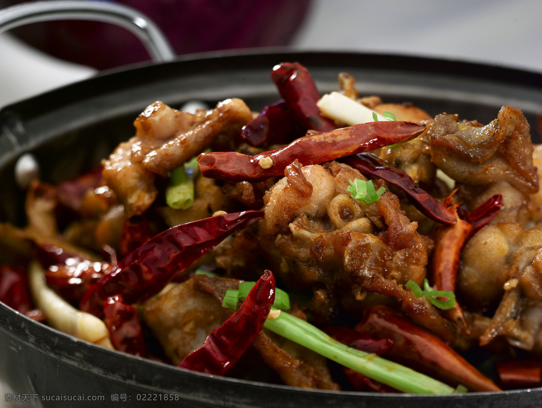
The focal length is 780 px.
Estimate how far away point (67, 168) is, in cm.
31.4
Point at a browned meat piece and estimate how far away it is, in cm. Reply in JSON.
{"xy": [166, 148], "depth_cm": 23.2}
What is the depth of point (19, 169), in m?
0.29
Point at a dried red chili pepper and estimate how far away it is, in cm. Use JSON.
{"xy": [308, 152], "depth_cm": 21.6}
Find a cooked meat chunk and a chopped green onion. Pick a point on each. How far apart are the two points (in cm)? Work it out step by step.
Cooked meat chunk: at (339, 241), depth: about 20.5 cm
Chopped green onion: at (354, 358), depth: about 21.0 cm
Gap across the image: about 3.2 cm
Depth gap = 21.0 - 20.5 = 0.5 cm
Straight-line distance = sqrt(gap across the image^2 + depth gap^2) = sqrt(3.2^2 + 0.5^2) = 3.2 cm
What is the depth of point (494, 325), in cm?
21.5
